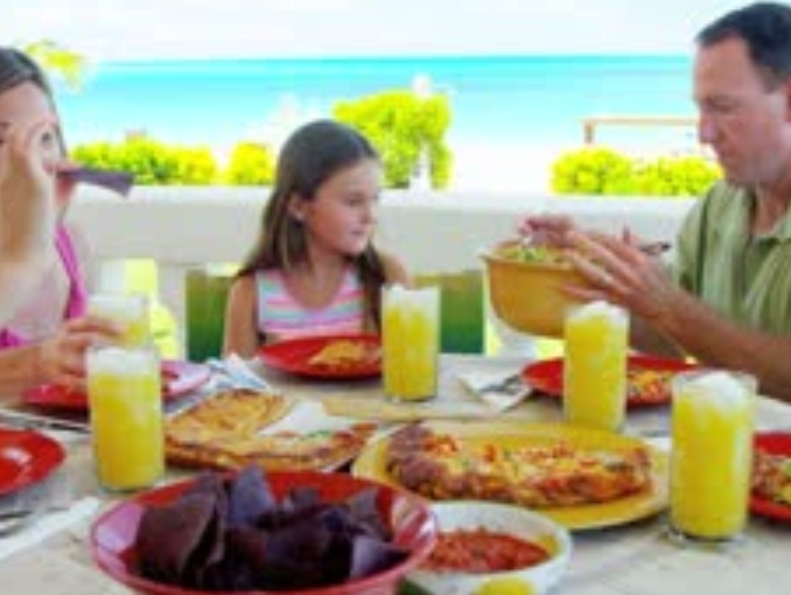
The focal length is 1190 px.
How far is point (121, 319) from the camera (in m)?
1.812
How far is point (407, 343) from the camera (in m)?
1.975
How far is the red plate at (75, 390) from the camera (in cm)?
195.3
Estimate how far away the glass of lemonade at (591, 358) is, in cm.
178.5
